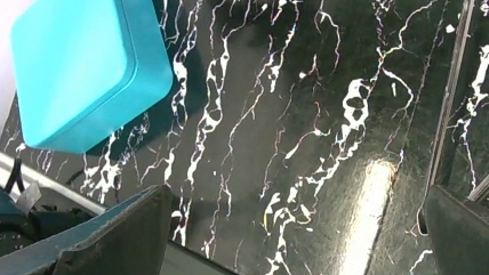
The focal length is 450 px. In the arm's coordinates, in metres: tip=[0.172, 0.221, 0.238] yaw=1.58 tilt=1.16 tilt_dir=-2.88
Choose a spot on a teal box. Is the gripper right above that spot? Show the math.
Teal box: at (93, 66)
Going straight down, the gripper lands at: (449, 219)
Offset right in the picture: about -0.334 m
Offset up in the picture: about 0.164 m
Picture right, in the arm's axes = (cos(yaw), sin(yaw)) = (cos(1.58), sin(1.58)) = (-0.009, 1.000)
Picture up, in the arm's axes = (-sin(yaw), cos(yaw)) = (-1.000, -0.009)
Move = offset right * picture right + offset up * picture up = -0.334 * (-0.009, 1.000) + 0.164 * (-1.000, -0.009) = (-0.161, -0.335) m
Target = tip + move = (0.172, 0.221) + (-0.161, -0.335) = (0.011, -0.114) m
Length of the move = sqrt((-0.161)^2 + (-0.335)^2) = 0.372 m
Lined up (within 0.02 m)? 0.372 >= 0.02, so no
